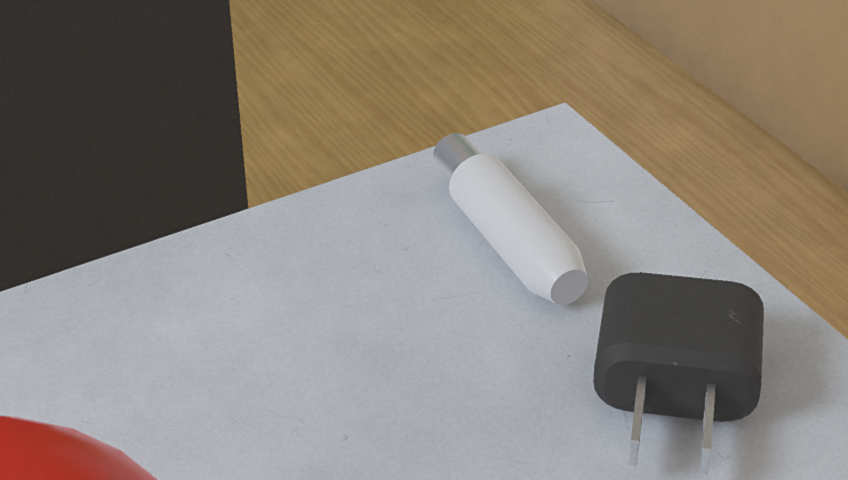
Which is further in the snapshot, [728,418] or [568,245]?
[568,245]

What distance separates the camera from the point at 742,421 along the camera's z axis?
328mm

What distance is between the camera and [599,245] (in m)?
0.372

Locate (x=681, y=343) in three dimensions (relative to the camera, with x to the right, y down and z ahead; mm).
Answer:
(48, 19, 320)

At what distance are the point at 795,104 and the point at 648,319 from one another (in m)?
1.331

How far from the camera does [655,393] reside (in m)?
0.324

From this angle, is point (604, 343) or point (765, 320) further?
point (765, 320)

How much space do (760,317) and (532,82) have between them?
1430 millimetres

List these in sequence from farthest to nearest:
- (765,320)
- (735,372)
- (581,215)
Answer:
(581,215) → (765,320) → (735,372)

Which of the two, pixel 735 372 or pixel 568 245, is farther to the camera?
pixel 568 245

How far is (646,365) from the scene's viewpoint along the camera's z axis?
320mm

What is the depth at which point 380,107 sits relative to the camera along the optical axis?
67.58 inches

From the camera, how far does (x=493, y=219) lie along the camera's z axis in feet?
1.191

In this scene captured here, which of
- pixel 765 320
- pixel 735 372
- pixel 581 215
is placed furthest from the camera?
pixel 581 215

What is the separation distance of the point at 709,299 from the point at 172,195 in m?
0.378

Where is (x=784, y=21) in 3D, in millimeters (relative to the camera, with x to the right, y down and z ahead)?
(331, -201, 1588)

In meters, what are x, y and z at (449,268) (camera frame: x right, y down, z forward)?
(0.005, 0.006, 0.367)

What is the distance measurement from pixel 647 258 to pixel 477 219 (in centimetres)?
3.7

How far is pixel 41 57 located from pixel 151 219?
90 millimetres

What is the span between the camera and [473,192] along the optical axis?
0.370 metres

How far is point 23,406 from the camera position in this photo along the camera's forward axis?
334mm

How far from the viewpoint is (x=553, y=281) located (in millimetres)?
348

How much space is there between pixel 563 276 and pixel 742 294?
3.7 cm
